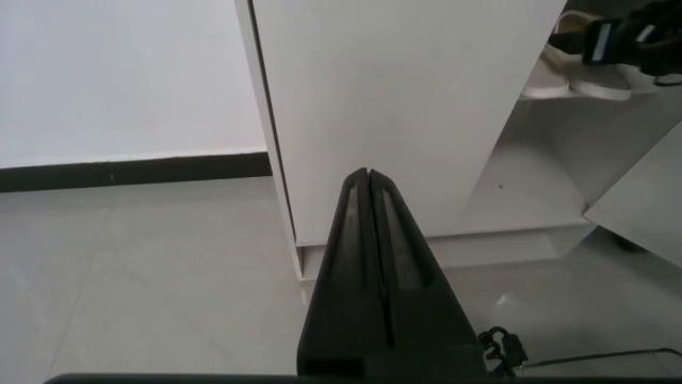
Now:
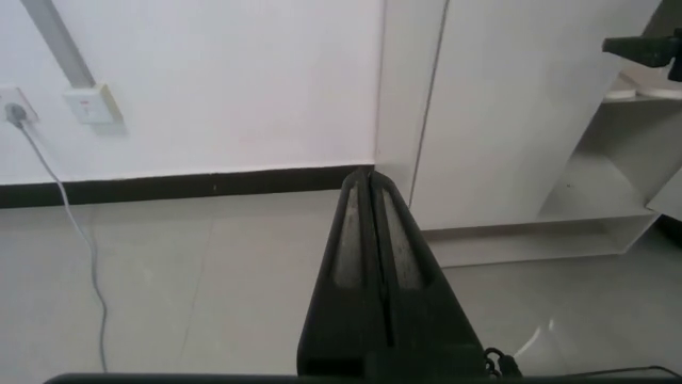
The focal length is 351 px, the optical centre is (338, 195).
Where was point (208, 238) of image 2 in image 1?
[97, 236]
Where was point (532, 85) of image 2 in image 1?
[398, 84]
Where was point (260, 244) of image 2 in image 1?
[154, 244]
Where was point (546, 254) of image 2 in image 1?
[475, 261]
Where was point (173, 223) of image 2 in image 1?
[61, 217]
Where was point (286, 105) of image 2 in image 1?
[165, 85]
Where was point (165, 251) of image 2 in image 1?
[48, 250]
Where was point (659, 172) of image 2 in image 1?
[602, 177]
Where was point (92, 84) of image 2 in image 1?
out of view
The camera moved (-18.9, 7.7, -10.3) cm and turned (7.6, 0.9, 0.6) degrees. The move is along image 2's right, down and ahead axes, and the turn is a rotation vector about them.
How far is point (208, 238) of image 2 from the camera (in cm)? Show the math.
Same point in image 1: (97, 236)
Lens distortion: small
With the camera's turn undone = (97, 236) rotated by (-7.6, -0.9, -0.6) degrees = (83, 288)
Parallax in x = 83 − 208 = -125 px
Pixels from centre = 83 − 338 = -255 px
Depth = (focal length × move right − pixels from centre × move ahead) ÷ parallax = (351 × (-18.9) − (-255) × (-10.3)) ÷ (-125) = (-6633.9 − 2626.5) ÷ (-125) = -9260.4 ÷ (-125) = 74.1 cm
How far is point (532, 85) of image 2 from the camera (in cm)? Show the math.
Same point in image 1: (398, 84)
Lens distortion: small
With the camera's turn undone = (398, 84) rotated by (-7.6, -0.9, -0.6) degrees = (390, 133)
Parallax in x = 390 − 532 = -142 px
Pixels from centre = 390 − 338 = 52 px
Depth = (focal length × move right − pixels from centre × move ahead) ÷ parallax = (351 × (-18.9) − 52 × (-10.3)) ÷ (-142) = (-6633.9 − (-535.6)) ÷ (-142) = -6098.3 ÷ (-142) = 42.9 cm
